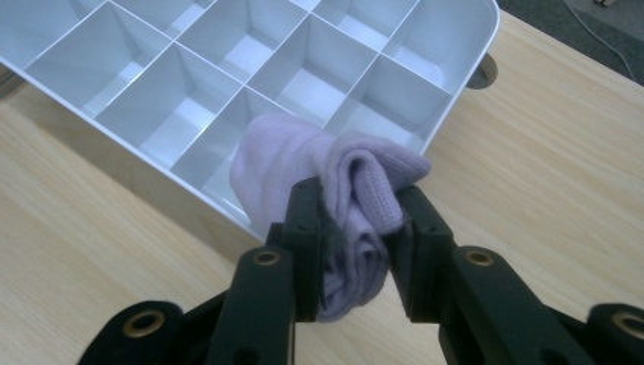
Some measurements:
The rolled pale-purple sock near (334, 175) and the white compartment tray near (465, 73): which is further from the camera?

white compartment tray

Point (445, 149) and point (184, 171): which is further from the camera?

point (445, 149)

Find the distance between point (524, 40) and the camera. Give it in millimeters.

326

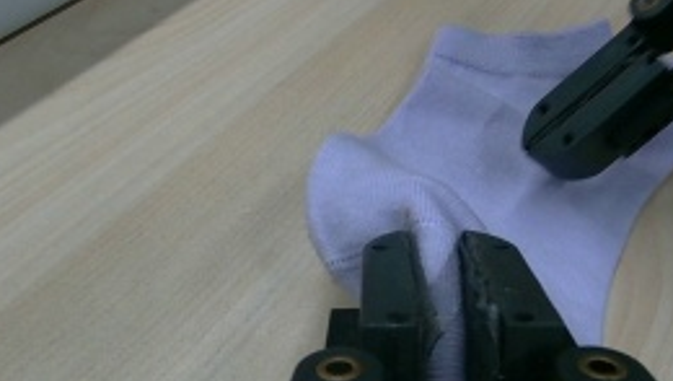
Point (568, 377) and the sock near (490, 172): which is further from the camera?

sock near (490, 172)

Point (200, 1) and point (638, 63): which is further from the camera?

point (200, 1)

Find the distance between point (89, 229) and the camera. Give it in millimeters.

161

